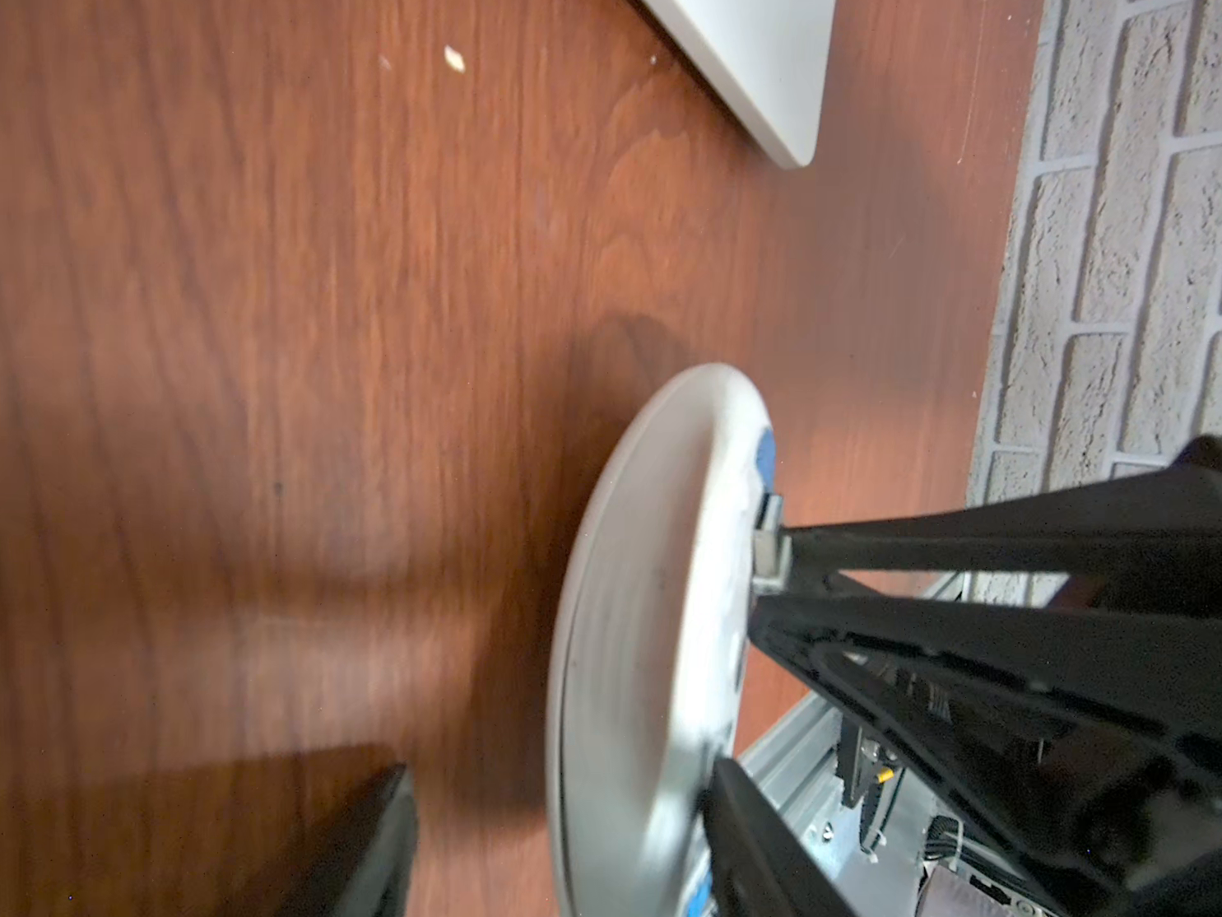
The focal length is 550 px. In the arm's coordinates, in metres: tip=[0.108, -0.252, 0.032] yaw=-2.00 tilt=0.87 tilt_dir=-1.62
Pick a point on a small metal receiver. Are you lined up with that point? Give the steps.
Small metal receiver: pixel (770, 545)
Where the gripper would land, going straight down: (566, 778)
Gap right in the picture ≈ 0.050 m
Gap up in the picture ≈ 0.031 m
Picture right, in the arm's axes = (cos(yaw), sin(yaw)) = (cos(-2.00), sin(-2.00)) = (-0.416, -0.909)
Picture up, in the arm's axes = (-sin(yaw), cos(yaw)) = (0.909, -0.416)
Move = gap right · picture right + gap up · picture up = 0.050 · (-0.416, -0.909) + 0.031 · (0.909, -0.416) = (0.007, -0.058) m
New position = tip + move = (0.108, -0.252) + (0.007, -0.058) = (0.115, -0.310) m
Length of the move = √(0.007² + (-0.058)²) = 0.058 m
Lined up (within 0.02 m)? 0.058 ≥ 0.02, so no
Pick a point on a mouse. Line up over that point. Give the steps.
Mouse: pixel (635, 640)
Where the gripper would land, going straight down: (566, 778)
Gap right in the picture ≈ 0.006 m
Gap up in the picture ≈ 0.025 m
Picture right, in the arm's axes = (cos(yaw), sin(yaw)) = (cos(-2.00), sin(-2.00)) = (-0.416, -0.909)
Picture up, in the arm's axes = (-sin(yaw), cos(yaw)) = (0.909, -0.416)
Move = gap right · picture right + gap up · picture up = 0.006 · (-0.416, -0.909) + 0.025 · (0.909, -0.416) = (0.020, -0.016) m
New position = tip + move = (0.108, -0.252) + (0.020, -0.016) = (0.128, -0.268) m
Length of the move = √(0.020² + (-0.016)²) = 0.026 m
Lined up already (within 0.02 m)? 0.026 ≥ 0.02, so no
